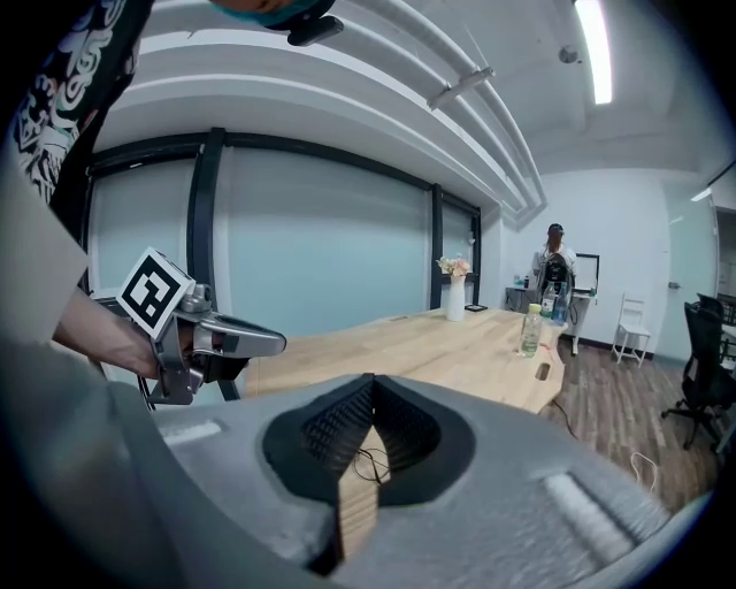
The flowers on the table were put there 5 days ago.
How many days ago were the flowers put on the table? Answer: The flowers were put there 5 days ago.
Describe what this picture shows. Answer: A fisheye view past a gray gripper shows an office-like room with a wooden table holding flowers and bottles, an arm with a second gripper-like device on the left, and a person in the background.
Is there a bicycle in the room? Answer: No, there isn't.
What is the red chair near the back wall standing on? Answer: The chair is white; it's on wood-look flooring.
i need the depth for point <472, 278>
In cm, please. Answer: 228.9 cm
